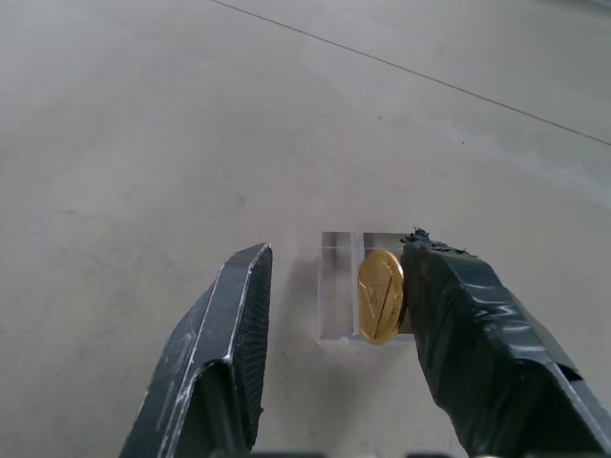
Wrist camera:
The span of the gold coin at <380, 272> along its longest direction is 0.024 m.
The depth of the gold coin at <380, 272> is 0.097 m.
